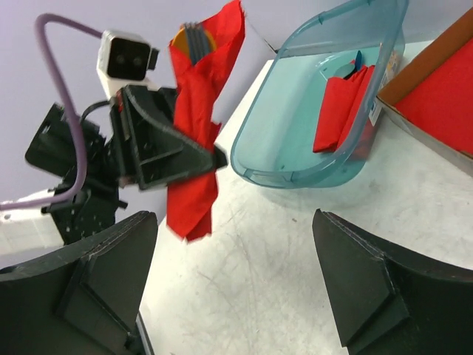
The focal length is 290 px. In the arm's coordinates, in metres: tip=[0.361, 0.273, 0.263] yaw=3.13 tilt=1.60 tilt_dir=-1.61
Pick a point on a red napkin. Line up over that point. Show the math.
Red napkin: at (201, 81)
Going straight down, the gripper lands at: (408, 323)
Gap right in the image ≈ -0.010 m
Gap up in the image ≈ 0.115 m
Image right, in the arm's axes = (cos(yaw), sin(yaw)) = (cos(3.13), sin(3.13)) = (-1.000, 0.012)
Image up, in the arm's axes = (-sin(yaw), cos(yaw)) = (-0.012, -1.000)
Move = gap right * image right + gap up * image up = -0.010 * (-1.000, 0.012) + 0.115 * (-0.012, -1.000) = (0.009, -0.115) m
Target = tip + move = (0.361, 0.273) + (0.009, -0.115) = (0.370, 0.158) m
Distance to move = sqrt(0.009^2 + (-0.115)^2) = 0.115 m
Lined up before the move (within 0.02 m)? 0.115 >= 0.02, so no
